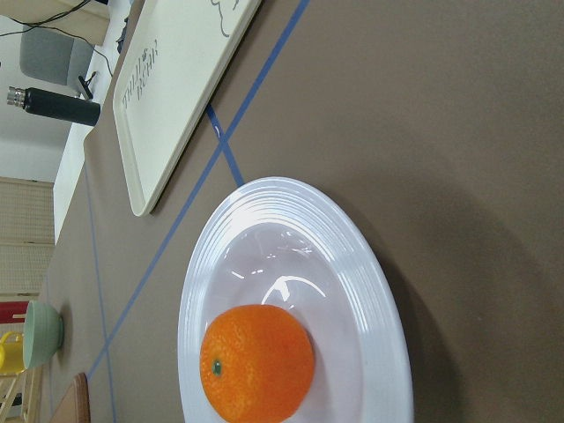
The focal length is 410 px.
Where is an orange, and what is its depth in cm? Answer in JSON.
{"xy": [257, 352], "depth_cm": 22.6}
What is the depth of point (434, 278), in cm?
20.1
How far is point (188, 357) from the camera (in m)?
0.322
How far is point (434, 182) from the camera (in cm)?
20.6
